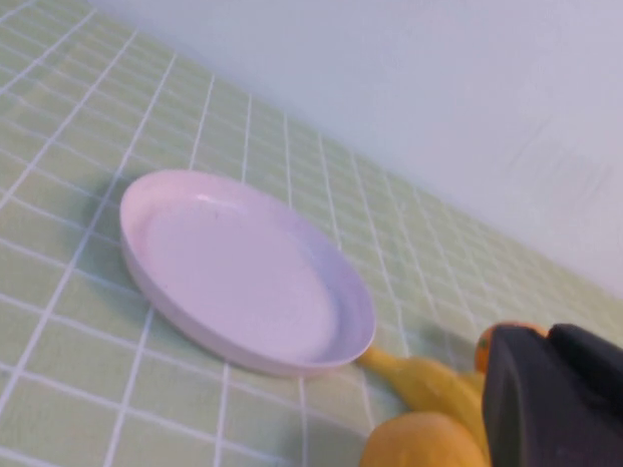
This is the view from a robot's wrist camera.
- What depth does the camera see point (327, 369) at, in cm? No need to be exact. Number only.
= 36
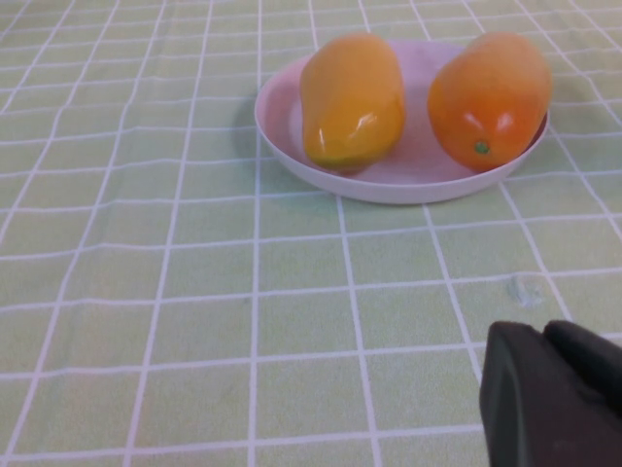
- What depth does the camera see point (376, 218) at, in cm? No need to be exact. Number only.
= 33
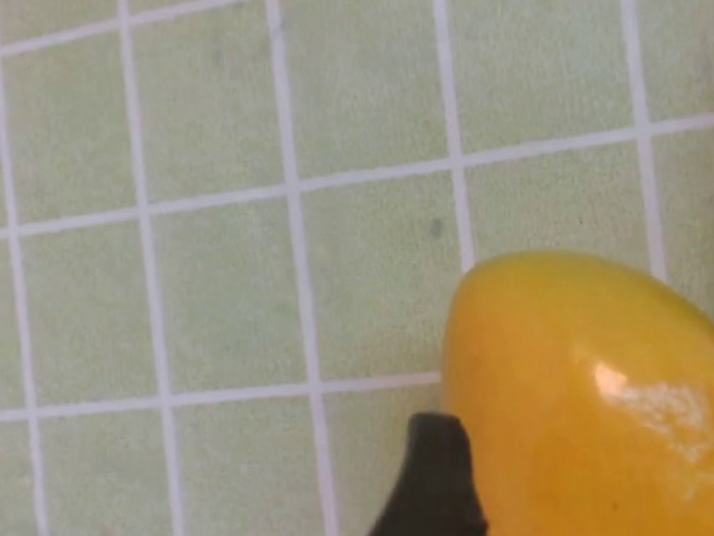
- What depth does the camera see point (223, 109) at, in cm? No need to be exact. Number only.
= 24
